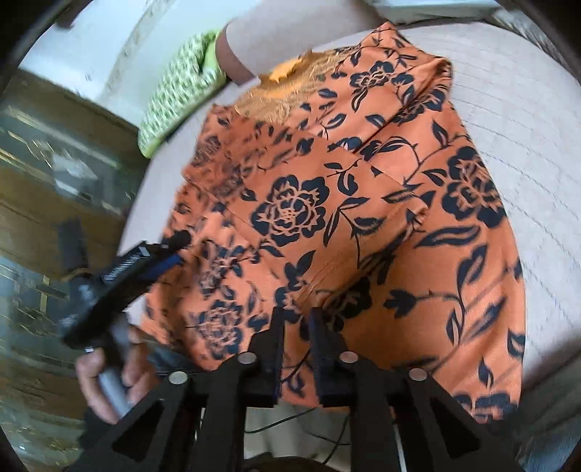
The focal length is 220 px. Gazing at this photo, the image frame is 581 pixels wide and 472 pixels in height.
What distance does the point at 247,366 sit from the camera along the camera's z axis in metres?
0.07

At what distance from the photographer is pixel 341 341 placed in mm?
93

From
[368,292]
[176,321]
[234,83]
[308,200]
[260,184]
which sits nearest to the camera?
[368,292]

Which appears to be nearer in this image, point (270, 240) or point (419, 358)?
point (419, 358)

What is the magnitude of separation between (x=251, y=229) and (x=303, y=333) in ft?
0.36

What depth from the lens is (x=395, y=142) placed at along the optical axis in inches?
6.29

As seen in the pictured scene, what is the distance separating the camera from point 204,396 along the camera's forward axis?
0.208 ft

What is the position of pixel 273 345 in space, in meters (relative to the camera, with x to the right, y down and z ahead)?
(-0.008, 0.038, 0.091)

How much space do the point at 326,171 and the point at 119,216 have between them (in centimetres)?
128.0

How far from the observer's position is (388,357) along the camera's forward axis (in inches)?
5.05

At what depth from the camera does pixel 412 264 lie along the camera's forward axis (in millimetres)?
136

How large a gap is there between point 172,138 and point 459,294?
93.2 cm

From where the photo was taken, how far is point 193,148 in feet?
1.62

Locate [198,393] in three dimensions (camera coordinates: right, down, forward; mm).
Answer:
(-33, 48, 64)

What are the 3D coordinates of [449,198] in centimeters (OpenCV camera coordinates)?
(11.6, -4.3, 13.1)

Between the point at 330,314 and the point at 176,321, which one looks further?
the point at 176,321

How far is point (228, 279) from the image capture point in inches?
8.95

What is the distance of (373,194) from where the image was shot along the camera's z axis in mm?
156

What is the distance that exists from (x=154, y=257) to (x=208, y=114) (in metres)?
0.38

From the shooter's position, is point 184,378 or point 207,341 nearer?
point 184,378

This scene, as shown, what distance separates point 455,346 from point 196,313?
0.27m

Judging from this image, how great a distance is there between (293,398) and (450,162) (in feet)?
0.78

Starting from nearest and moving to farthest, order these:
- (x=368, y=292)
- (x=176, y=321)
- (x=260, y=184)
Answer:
(x=368, y=292), (x=260, y=184), (x=176, y=321)
